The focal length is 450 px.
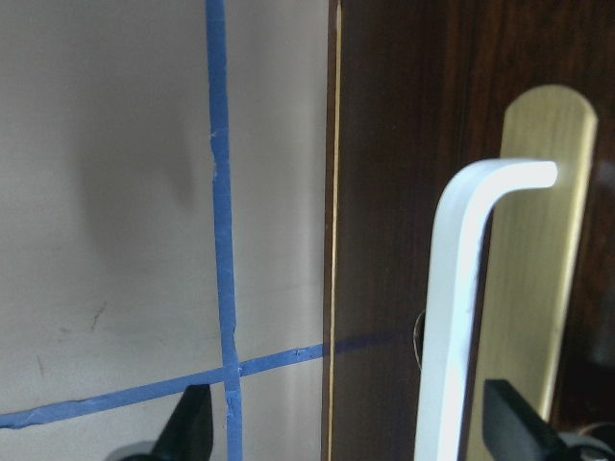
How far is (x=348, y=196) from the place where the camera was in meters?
0.252

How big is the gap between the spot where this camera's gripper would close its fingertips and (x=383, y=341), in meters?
0.077

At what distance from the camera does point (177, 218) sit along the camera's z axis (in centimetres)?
24.5

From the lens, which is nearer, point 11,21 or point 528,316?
point 528,316

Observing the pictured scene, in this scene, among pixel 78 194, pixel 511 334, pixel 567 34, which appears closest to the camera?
pixel 567 34

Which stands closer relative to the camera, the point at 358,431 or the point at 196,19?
the point at 196,19

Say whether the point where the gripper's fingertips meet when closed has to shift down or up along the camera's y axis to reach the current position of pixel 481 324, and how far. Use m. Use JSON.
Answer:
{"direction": "up", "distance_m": 0.025}

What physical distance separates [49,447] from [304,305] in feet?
0.538

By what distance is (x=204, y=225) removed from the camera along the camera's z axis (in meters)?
0.252

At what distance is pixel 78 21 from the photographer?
0.677 ft

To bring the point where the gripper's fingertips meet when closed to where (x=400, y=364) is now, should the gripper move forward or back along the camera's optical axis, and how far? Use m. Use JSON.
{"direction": "forward", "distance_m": 0.060}

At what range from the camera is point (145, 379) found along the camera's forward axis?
0.259m

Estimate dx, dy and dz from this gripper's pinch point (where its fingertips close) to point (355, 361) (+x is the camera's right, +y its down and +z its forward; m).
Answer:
(0.014, 0.019, 0.104)

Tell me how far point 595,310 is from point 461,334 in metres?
0.036

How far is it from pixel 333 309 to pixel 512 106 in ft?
0.581

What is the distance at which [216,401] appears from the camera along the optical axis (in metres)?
0.282

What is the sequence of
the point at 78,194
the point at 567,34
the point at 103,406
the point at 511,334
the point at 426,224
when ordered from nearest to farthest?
the point at 567,34 < the point at 511,334 < the point at 426,224 < the point at 78,194 < the point at 103,406

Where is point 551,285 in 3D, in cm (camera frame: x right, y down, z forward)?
(7.0, 1.5, 12.9)

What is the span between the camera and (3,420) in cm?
23.3

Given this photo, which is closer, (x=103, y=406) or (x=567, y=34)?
(x=567, y=34)

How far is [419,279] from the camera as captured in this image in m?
0.199

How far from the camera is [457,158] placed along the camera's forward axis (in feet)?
0.546

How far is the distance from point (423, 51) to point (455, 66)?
0.071 ft

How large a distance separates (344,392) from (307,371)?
0.034m

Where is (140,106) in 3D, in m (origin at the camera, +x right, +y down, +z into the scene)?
(-0.086, -0.064, 0.225)

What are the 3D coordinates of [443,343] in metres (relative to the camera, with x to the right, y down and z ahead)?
(0.039, 0.032, 0.130)

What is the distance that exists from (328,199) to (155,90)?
114 mm
